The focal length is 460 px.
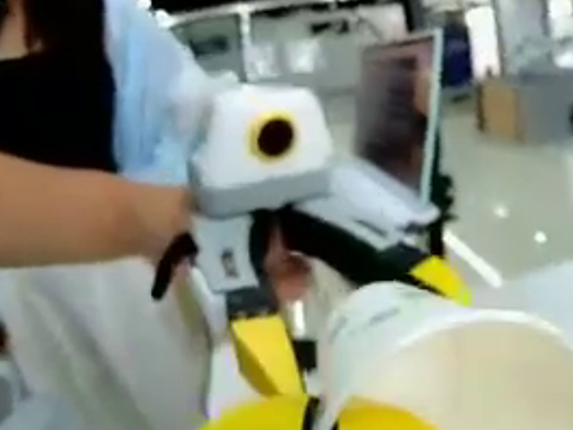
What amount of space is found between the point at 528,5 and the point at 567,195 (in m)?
3.355

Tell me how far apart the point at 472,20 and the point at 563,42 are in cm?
128.0

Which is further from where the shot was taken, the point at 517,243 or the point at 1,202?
the point at 517,243

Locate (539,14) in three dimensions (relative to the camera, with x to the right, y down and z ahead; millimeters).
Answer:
(3362, -2668, 5021)

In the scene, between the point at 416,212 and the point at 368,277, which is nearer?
the point at 368,277

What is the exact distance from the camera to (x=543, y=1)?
491.0cm

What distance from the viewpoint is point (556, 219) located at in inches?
114.76

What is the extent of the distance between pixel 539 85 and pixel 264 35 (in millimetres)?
3663

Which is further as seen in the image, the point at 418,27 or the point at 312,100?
the point at 418,27

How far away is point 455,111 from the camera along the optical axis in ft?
19.556

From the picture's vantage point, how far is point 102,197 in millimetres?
324

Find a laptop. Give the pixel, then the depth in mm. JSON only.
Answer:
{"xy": [398, 111], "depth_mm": 655}

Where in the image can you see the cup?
[344,312]

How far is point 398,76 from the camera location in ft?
2.154

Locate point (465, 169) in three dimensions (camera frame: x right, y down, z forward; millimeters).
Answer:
(1819, -451, 4391)

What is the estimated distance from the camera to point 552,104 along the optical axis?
462.4 cm

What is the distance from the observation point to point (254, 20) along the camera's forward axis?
592.5 cm

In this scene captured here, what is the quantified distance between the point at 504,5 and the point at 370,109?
5975mm

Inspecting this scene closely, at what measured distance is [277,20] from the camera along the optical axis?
5.933m
